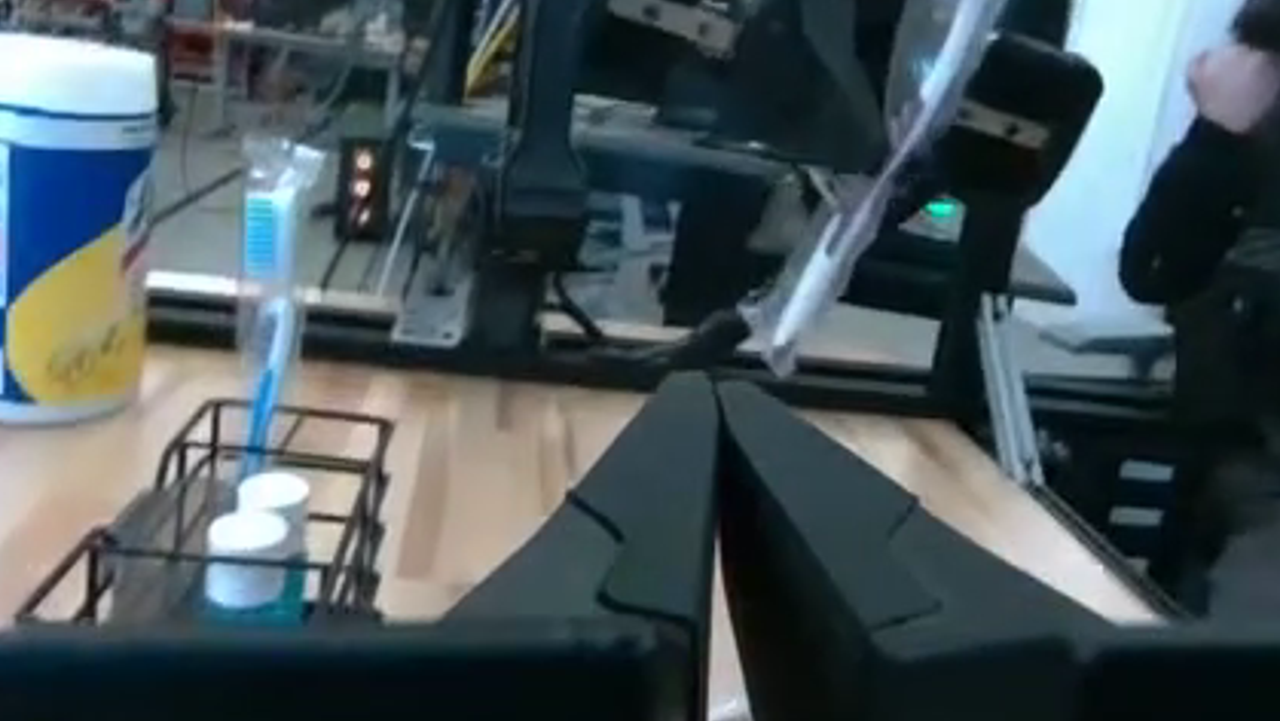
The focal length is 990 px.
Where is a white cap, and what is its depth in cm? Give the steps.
Location: (242, 536)
Opposite edges: (244, 604), (250, 513)
Size in the image = √((250 - 244)² + (604 - 513)²) = 91 px
Real size ≈ 2.8 cm
Distance = focal length × real size / size in the image = 990 × 2.8 / 91 = 30.5 cm
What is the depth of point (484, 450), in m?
0.661
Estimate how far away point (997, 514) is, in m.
0.682
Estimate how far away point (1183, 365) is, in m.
0.919
